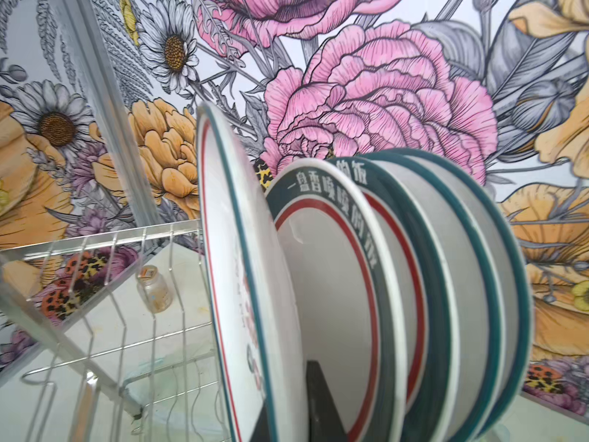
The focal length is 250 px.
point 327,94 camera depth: 0.344 metres
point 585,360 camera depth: 0.392 metres
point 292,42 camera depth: 0.329 metres
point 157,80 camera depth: 0.433 metres
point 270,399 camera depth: 0.060 metres
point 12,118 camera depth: 0.374 metres
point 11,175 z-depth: 0.387 metres
